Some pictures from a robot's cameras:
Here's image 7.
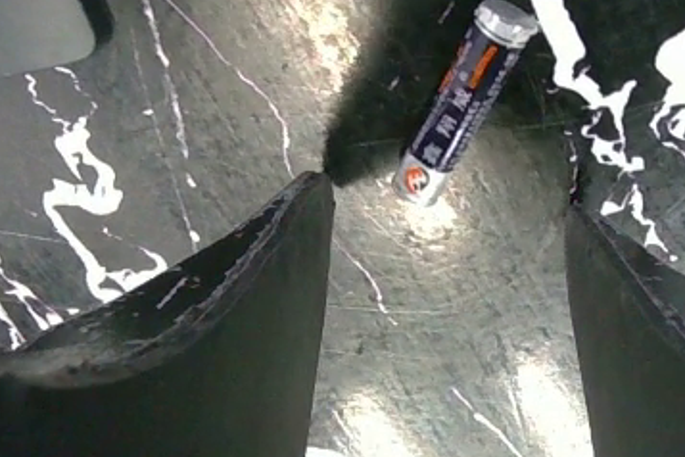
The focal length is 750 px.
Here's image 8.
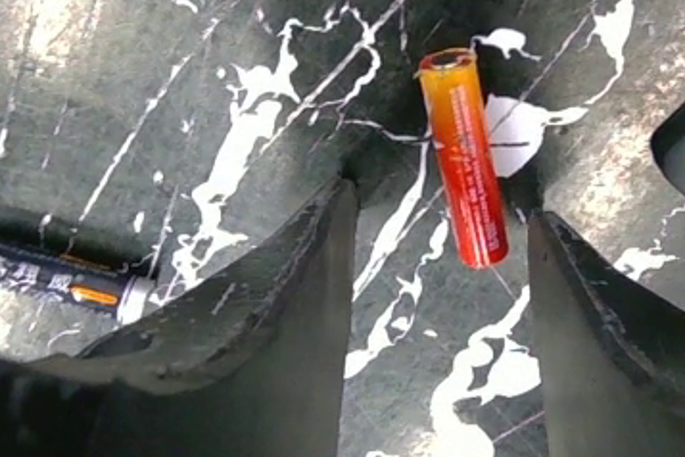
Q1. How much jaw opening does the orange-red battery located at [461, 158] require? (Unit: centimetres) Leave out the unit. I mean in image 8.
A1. 1.0

